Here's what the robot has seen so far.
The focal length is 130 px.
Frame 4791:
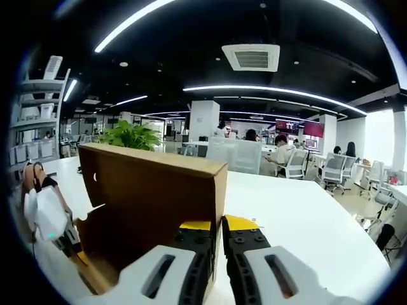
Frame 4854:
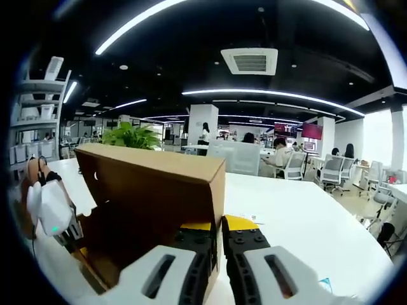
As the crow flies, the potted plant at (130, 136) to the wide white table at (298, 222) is eighty-four centimetres.
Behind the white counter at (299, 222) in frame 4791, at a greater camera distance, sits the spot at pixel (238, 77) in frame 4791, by two hundred seventy centimetres.
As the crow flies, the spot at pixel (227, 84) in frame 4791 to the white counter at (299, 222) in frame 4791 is three hundred ninety-six centimetres.
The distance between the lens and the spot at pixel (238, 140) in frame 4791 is one hundred eleven centimetres.
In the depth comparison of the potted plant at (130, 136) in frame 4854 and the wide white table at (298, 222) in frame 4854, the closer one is the wide white table.
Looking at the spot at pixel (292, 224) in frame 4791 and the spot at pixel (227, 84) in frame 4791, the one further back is the spot at pixel (227, 84) in frame 4791.
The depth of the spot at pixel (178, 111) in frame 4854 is four hundred eighty-six centimetres.
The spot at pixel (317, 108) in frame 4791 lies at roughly three hundred eighty-seven centimetres from the camera.
